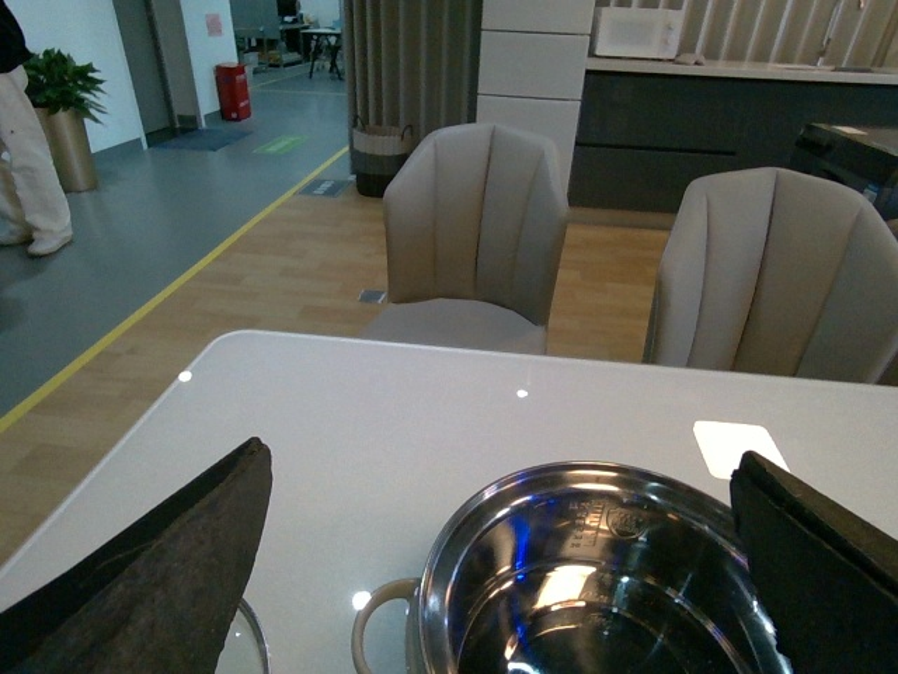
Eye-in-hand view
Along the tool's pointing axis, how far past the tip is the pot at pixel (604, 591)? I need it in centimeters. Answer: 18.3 cm
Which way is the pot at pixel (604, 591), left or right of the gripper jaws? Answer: right
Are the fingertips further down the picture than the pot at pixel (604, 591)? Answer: no
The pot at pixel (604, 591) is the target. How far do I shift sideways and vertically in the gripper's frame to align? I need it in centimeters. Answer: right by 10.4 cm and down by 28.7 cm
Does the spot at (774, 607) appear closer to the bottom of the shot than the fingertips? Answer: yes
